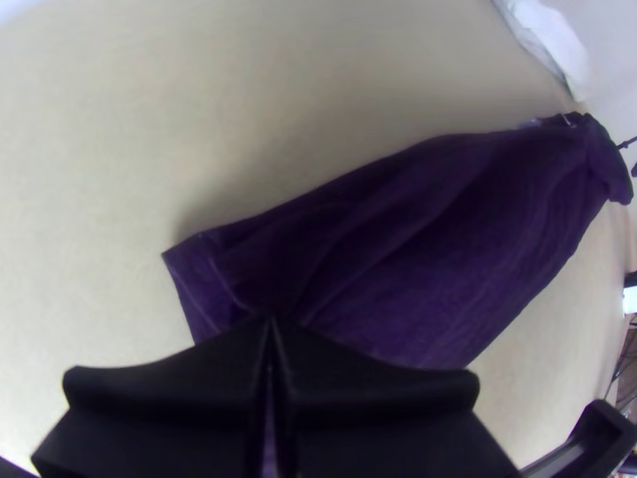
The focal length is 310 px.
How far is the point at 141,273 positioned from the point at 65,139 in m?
0.099

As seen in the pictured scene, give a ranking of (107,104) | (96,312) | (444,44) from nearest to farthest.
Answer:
(96,312)
(107,104)
(444,44)

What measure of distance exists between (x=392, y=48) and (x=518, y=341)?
26.9 cm

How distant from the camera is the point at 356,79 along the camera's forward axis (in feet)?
0.658

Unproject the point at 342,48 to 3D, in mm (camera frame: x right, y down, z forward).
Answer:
(25, -149, 206)

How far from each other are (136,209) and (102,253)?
0.029 m

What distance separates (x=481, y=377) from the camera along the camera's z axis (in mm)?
185

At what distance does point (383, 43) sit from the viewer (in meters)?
0.225

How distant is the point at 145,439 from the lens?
0.031 m

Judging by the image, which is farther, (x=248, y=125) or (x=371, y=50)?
(x=371, y=50)

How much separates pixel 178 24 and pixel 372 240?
20.4 centimetres

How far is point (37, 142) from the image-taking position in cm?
11.9

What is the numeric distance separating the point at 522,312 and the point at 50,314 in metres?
0.328

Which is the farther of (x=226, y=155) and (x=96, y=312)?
(x=226, y=155)

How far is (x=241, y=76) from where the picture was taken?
171mm

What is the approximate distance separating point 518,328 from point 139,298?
272 mm

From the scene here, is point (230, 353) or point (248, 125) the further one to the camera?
point (248, 125)

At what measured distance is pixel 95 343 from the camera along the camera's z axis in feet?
0.372

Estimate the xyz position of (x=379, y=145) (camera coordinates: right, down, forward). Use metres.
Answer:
(0.041, -0.061, 0.191)

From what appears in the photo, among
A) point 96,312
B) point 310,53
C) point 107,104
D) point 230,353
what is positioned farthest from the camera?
point 310,53

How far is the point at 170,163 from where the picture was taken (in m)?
0.145

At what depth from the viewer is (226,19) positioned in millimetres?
180

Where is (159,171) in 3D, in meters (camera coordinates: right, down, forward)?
(-0.082, -0.037, 0.142)
